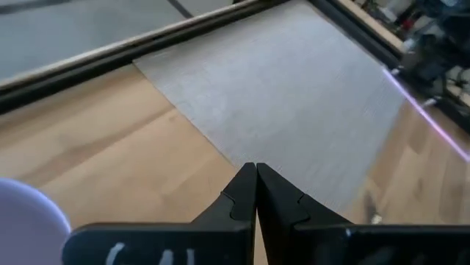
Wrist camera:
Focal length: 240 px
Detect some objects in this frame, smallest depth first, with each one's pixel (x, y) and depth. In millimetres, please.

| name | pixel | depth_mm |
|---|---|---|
| light purple bowl | [33, 230] | 179 |
| gray mat | [281, 87] | 410 |
| glowing light strip | [445, 135] | 498 |

